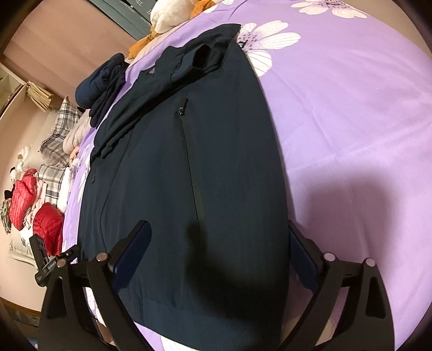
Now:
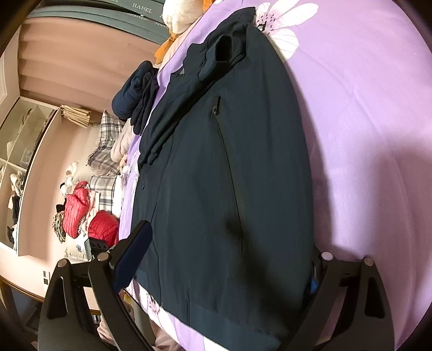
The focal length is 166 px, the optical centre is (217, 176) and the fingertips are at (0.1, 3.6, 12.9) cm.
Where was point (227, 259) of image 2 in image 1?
[183, 257]
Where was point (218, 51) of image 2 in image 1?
[196, 57]
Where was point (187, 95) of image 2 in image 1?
[155, 93]
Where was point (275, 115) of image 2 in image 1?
[241, 123]
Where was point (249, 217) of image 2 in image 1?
[208, 215]
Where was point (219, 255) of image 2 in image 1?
[174, 253]
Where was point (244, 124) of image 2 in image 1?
[209, 128]
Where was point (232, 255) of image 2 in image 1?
[189, 253]
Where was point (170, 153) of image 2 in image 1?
[126, 148]
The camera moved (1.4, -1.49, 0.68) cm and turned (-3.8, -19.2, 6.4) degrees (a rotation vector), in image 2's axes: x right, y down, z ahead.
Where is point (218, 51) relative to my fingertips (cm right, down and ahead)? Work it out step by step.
Same point in image 1: (196, 57)
Lens distortion: too large to triangulate
Depth ≈ 21.4 cm
Right of the camera ≈ 0.3 cm
Down from the camera ≈ -20.3 cm
From the fingertips = (right, down, depth) - fingertips = (0.3, -20.3, 21.4) - (0.1, 3.6, 12.9) = (0.2, -23.9, 8.5) cm
Is that point where the fingertips would close? no
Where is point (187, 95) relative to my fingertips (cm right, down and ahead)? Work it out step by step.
Same point in image 1: (155, 93)
Lens distortion: too large to triangulate
Depth ≈ 26.9 cm
Right of the camera ≈ -5.2 cm
Down from the camera ≈ -14.4 cm
From the fingertips = (right, down, depth) - fingertips = (-5.2, -14.4, 26.9) - (0.1, 3.6, 12.9) = (-5.3, -18.0, 14.0) cm
Is that point where the fingertips would close? no
